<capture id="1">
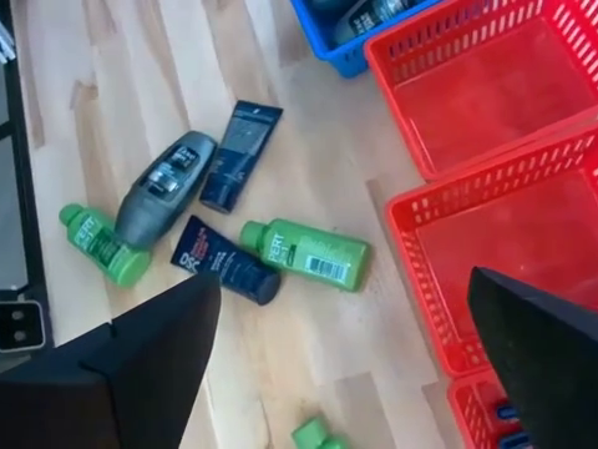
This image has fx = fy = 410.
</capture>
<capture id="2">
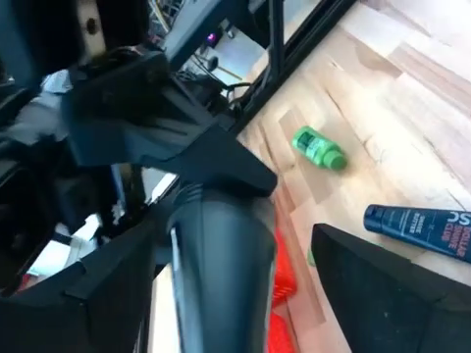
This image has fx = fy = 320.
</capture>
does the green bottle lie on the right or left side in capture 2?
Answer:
Right
